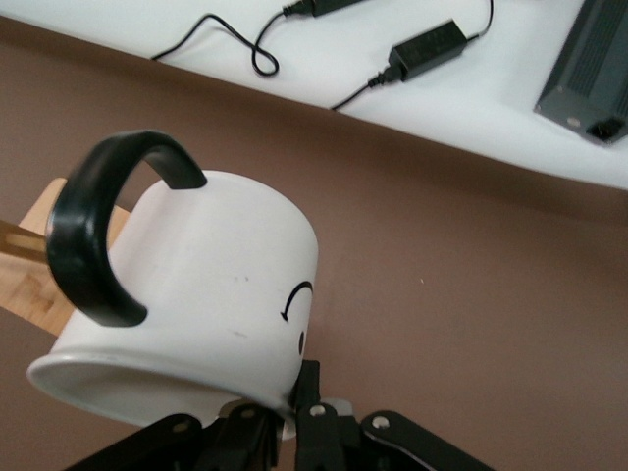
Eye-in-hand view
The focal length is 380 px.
distance camera pixel (524, 191)
[A] 100 cm [B] 26 cm [C] 51 cm

C

Pick the nearer of pixel (104, 145) and pixel (505, 297).
[A] pixel (505, 297) [B] pixel (104, 145)

B

Length of the straight line joining pixel (104, 145) and pixel (191, 160)?
[A] 2 cm [B] 6 cm [C] 3 cm [D] 1 cm

C

Would you say pixel (191, 160) lies more than 20 cm from where the camera is?
[A] No [B] Yes

A

How far does the camera sit from pixel (82, 277)?
[A] 18 cm [B] 8 cm

B

Estimate the distance from the camera to pixel (437, 152).
[A] 109 cm [B] 25 cm [C] 52 cm [D] 229 cm

C

What's the 3D distance pixel (437, 152) to pixel (524, 191)?
[A] 13 cm [B] 7 cm

A

